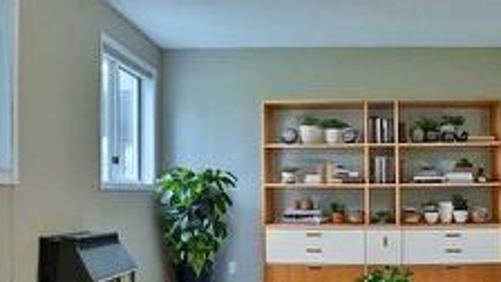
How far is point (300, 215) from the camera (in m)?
4.996
